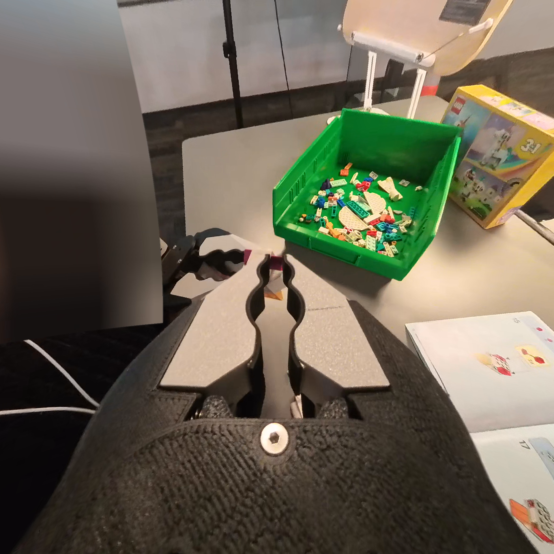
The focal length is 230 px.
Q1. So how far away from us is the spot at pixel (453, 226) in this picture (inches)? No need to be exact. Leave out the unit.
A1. 16

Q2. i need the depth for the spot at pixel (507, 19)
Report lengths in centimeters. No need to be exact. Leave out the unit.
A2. 235

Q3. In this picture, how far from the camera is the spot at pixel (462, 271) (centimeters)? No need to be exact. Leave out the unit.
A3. 36

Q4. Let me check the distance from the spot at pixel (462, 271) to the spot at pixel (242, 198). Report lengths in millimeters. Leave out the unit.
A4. 406

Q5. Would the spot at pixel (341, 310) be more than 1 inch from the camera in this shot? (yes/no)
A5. yes

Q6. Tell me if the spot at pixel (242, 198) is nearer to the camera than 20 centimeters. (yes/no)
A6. no

